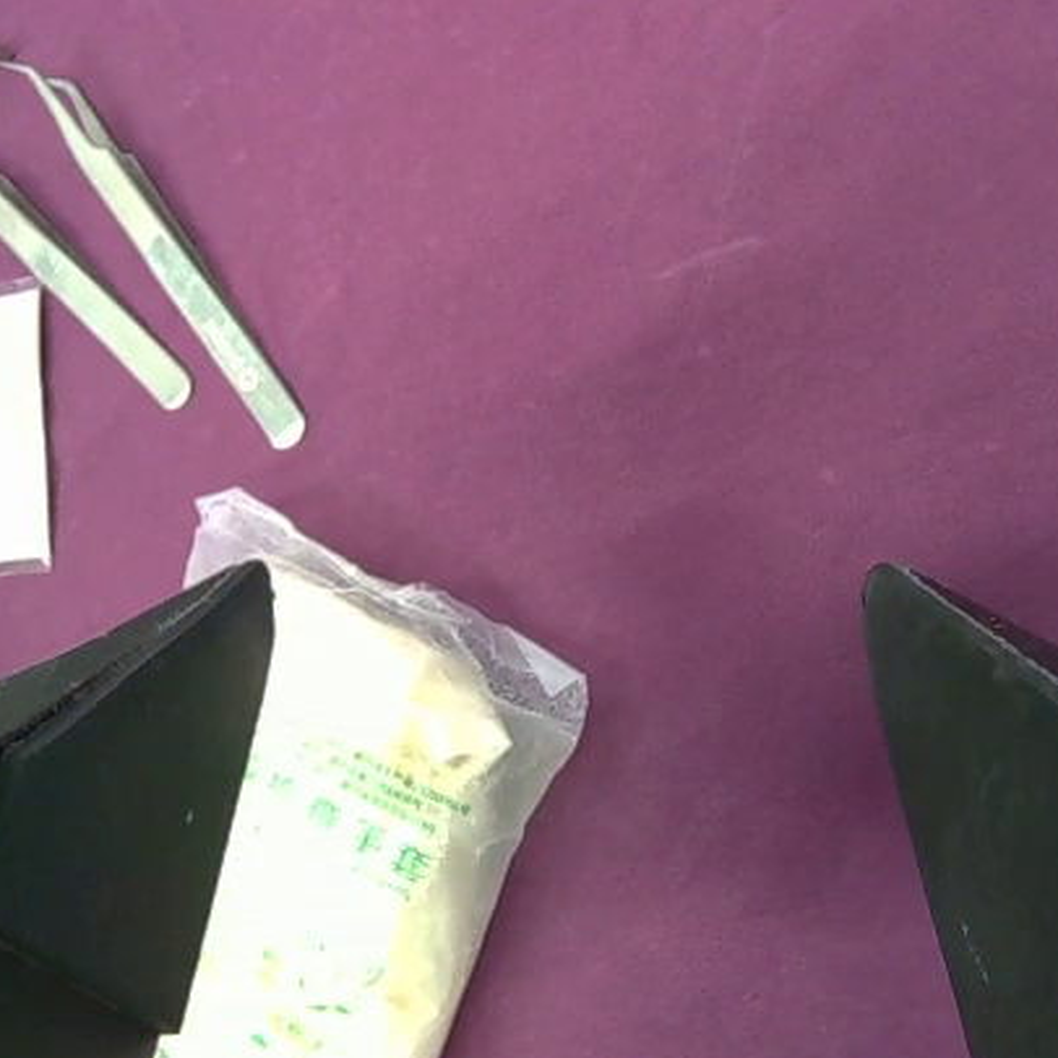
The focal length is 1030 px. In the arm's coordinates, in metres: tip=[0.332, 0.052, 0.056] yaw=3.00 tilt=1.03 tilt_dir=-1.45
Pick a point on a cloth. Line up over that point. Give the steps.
Cloth: pixel (720, 217)
Spot straight below the gripper: (654, 586)
Error right in the image ≈ 0.014 m
Error up in the image ≈ 0.066 m
Image right, in the arm's axes = (cos(yaw), sin(yaw)) = (cos(3.00), sin(3.00)) = (-0.990, 0.141)
Image up, in the arm's axes = (-sin(yaw), cos(yaw)) = (-0.141, -0.990)
Move = error right * image right + error up * image up = 0.014 * (-0.990, 0.141) + 0.066 * (-0.141, -0.990) = (-0.023, -0.063) m
Target = tip + move = (0.332, 0.052) + (-0.023, -0.063) = (0.309, -0.011) m
Length of the move = sqrt((-0.023)^2 + (-0.063)^2) = 0.067 m
Lined up before moving (within 0.02 m)? 0.067 >= 0.02, so no
